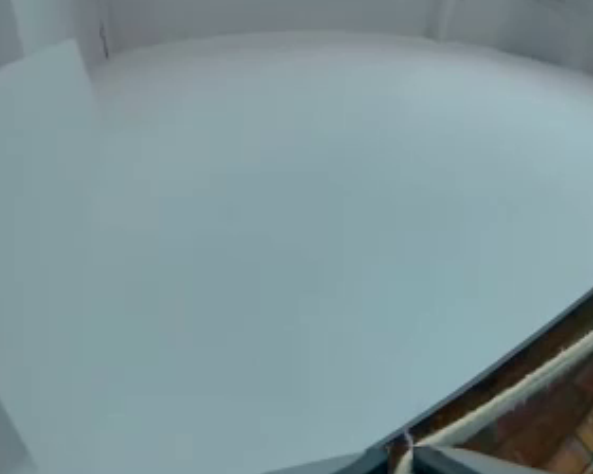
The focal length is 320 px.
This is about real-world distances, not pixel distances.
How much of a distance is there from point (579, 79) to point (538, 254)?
247.8 cm

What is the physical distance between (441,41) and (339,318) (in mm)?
2011

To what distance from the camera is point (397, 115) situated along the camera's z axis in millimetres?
699

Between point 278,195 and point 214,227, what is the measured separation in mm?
100

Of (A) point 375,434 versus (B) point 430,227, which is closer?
(A) point 375,434

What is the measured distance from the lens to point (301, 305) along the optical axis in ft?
1.058

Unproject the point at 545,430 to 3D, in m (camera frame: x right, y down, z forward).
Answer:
(0.335, 0.268, 0.300)

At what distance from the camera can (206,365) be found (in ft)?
0.915

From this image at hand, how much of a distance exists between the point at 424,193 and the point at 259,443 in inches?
15.94

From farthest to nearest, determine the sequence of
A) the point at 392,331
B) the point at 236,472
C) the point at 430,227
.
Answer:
the point at 430,227, the point at 392,331, the point at 236,472

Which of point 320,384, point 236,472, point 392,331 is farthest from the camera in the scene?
point 392,331

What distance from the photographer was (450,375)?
25.1 centimetres

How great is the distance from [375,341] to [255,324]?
118 mm

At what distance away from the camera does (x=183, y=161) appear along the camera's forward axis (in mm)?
546

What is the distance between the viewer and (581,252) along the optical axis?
1.190 feet

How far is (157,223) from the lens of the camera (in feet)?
1.410

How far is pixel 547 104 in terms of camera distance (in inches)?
37.31

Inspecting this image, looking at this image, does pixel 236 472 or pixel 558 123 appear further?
pixel 558 123

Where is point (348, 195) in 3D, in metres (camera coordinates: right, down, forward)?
(0.072, -0.060, 0.460)

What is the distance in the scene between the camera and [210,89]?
818 mm

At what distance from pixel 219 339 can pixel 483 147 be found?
2.061 feet

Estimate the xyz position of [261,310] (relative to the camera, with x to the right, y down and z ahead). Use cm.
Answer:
(-3.6, 7.2, 32.1)

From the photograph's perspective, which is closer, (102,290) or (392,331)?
(392,331)
